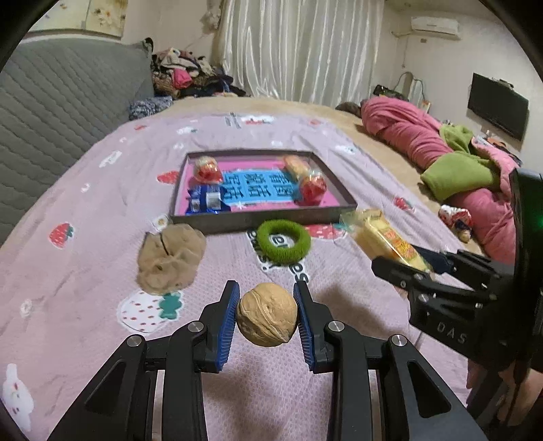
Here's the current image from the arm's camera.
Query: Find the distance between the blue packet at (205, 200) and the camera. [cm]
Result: Roughly 31.0 centimetres from the viewpoint.
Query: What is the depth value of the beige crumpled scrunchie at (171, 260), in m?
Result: I'd say 0.212 metres.
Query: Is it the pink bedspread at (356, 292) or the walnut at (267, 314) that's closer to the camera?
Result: The nearer one is the walnut.
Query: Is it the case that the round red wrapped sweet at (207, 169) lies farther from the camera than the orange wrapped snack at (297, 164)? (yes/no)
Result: No
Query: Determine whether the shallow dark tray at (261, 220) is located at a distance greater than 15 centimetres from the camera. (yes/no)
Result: Yes
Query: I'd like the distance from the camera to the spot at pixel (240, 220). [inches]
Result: The camera is 11.8 inches from the spot at pixel (240, 220).
